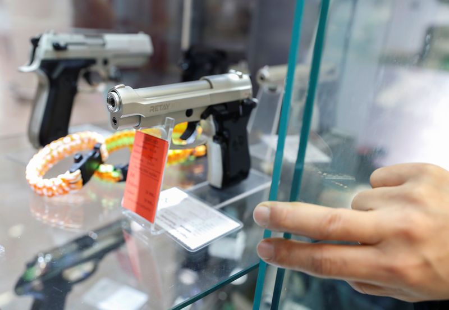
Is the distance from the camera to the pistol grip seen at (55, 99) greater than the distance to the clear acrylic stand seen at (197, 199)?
yes
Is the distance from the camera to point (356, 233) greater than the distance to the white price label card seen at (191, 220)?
no
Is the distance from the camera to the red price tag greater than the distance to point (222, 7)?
no
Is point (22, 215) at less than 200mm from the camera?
no
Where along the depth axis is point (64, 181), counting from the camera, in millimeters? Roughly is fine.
472
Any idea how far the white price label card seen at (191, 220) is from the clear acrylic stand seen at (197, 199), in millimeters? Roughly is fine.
42
